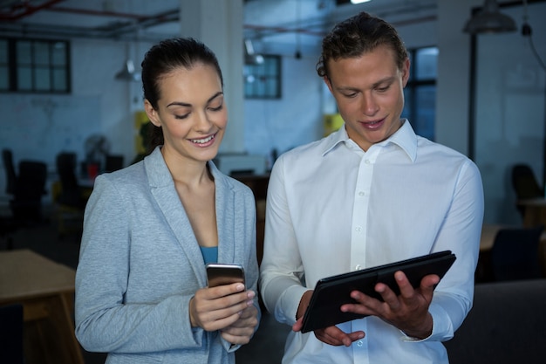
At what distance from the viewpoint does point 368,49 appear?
151 centimetres

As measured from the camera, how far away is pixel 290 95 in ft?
48.8

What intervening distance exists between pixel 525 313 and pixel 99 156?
35.9 feet

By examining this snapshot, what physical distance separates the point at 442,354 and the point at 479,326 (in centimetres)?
72

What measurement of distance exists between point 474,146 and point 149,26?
7.20 metres

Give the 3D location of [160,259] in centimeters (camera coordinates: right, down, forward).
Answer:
(-27, 19, 149)

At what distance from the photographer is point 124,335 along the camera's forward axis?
142 cm

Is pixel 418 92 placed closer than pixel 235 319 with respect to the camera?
No

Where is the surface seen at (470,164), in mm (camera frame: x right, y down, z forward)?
(486, -43, 1516)

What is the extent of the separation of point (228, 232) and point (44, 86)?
11.3m

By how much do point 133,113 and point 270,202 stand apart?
11841mm

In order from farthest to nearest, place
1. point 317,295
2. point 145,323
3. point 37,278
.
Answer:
point 37,278 → point 145,323 → point 317,295

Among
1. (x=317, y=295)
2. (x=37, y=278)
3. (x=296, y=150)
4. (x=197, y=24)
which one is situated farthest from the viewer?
(x=197, y=24)

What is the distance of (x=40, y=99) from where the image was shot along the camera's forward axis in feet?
38.7

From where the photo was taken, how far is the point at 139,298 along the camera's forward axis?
4.86 ft

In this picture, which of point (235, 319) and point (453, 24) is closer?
point (235, 319)

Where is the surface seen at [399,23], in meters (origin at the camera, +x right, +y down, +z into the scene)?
(2.65, -3.34, 12.95)

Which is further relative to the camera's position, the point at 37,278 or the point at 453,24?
the point at 453,24

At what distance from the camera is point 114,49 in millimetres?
12812

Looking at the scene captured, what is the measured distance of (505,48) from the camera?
8.04 meters

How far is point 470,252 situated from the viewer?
58.5 inches

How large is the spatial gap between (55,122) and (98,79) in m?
1.29

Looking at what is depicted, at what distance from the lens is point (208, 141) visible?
155 cm
